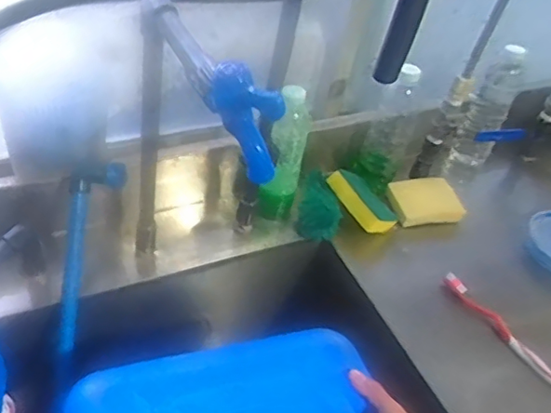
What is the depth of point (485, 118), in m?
0.89
